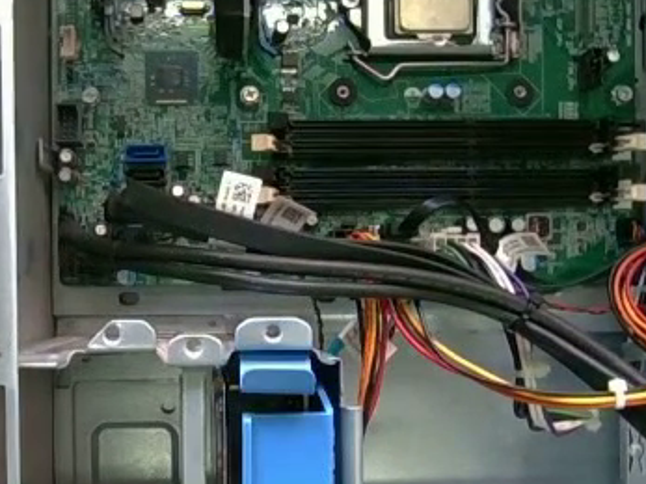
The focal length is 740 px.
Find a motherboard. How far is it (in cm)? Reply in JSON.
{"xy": [324, 43], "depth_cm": 30.8}
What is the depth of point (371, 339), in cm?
25.2
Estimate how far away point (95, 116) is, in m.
0.306
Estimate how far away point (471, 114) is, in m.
0.309
